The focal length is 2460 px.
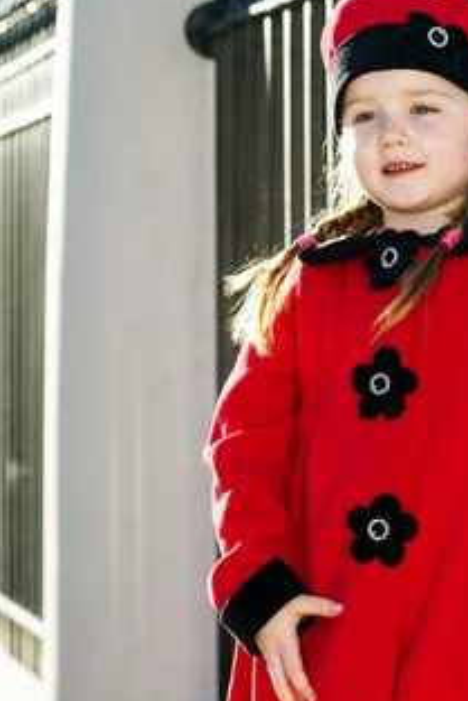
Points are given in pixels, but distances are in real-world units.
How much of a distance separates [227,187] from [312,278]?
5.50 ft

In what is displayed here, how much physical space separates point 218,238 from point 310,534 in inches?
73.2

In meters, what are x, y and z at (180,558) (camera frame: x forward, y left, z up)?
(4.49, 0.10, -0.38)

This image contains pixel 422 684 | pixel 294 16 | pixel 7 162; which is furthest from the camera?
pixel 7 162

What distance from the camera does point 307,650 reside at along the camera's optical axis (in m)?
2.70

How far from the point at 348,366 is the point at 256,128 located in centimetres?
158

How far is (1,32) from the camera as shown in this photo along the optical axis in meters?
6.28

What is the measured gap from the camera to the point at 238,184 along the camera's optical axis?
14.4ft

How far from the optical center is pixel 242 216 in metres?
4.33

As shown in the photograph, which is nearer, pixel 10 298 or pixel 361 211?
pixel 361 211

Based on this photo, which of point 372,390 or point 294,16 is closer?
point 372,390

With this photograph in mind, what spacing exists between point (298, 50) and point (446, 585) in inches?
63.7

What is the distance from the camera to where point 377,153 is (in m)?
2.67

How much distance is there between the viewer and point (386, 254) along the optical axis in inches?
107

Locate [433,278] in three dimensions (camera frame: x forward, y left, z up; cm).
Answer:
(263, -21, 8)

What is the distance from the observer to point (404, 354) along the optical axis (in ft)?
8.70

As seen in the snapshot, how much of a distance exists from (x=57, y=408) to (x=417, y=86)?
1.99 meters

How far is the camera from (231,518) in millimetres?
2744

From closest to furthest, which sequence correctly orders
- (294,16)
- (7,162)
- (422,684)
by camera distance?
(422,684) → (294,16) → (7,162)

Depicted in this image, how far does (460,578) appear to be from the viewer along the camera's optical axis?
2585 millimetres

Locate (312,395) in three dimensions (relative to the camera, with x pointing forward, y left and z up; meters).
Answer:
(2.75, -0.09, -0.05)

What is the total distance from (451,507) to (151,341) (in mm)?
1923

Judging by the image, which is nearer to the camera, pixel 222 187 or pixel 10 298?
pixel 222 187
